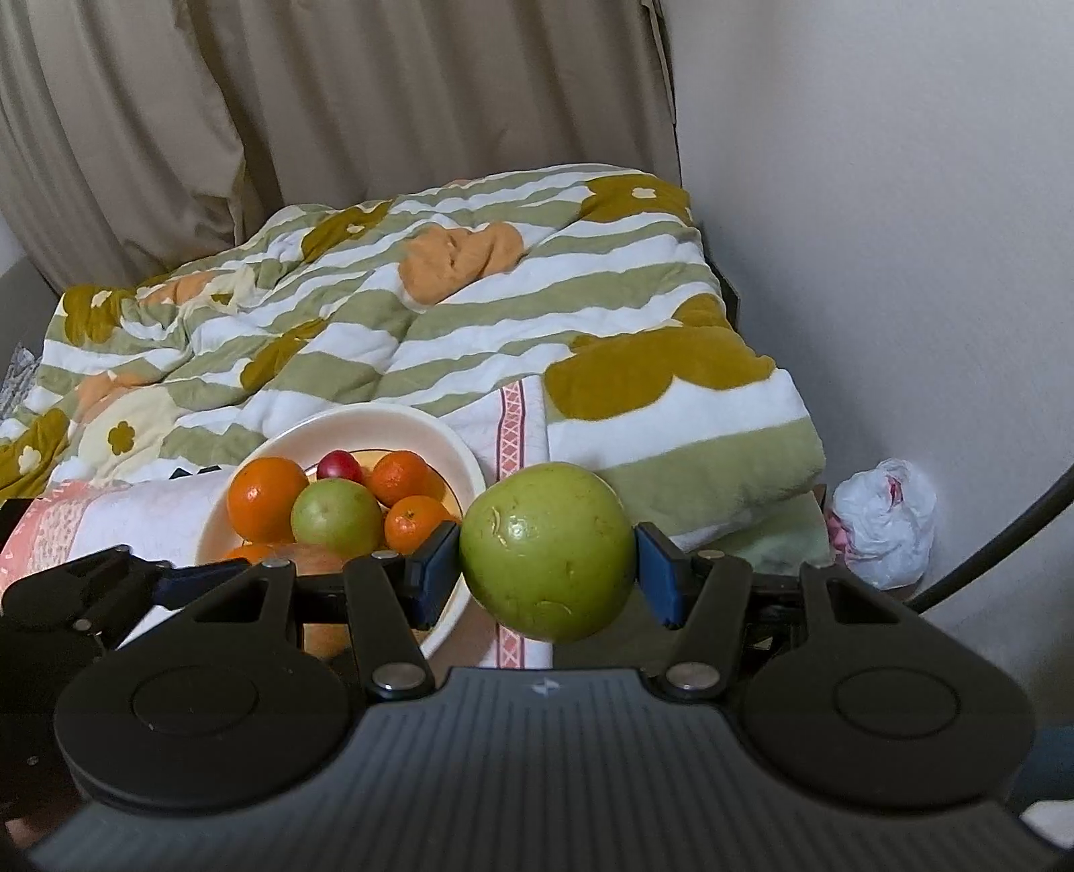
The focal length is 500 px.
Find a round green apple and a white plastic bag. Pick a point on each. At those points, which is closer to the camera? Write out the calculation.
Round green apple: pixel (546, 543), depth ≈ 11.8 cm
White plastic bag: pixel (881, 525), depth ≈ 48.5 cm
Depths: 11.8 < 48.5
Closer to the camera: round green apple
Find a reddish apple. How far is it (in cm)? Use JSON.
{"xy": [337, 464], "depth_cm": 29.4}
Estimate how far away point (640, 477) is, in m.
0.429
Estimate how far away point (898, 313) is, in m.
0.484
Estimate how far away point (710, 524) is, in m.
0.420
